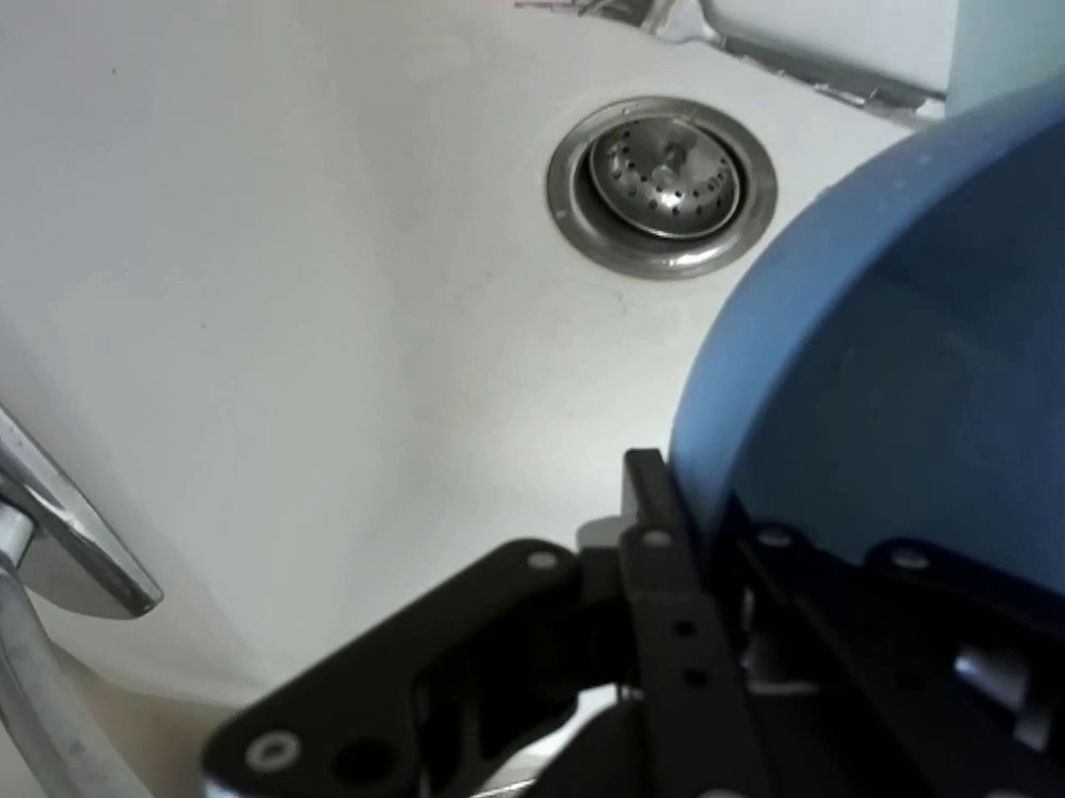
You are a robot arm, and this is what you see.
Question: On the image's horizontal axis, does the blue bowl @ 1006,367 fall left or right of the metal drain?
Answer: Right

Question: Does moving the blue bowl @ 1006,367 to where the metal drain is mean moving it farther from the camera or closer to the camera?
Answer: Farther

Question: Does the metal drain measure over 50 mm across? (yes/no)
Answer: Yes

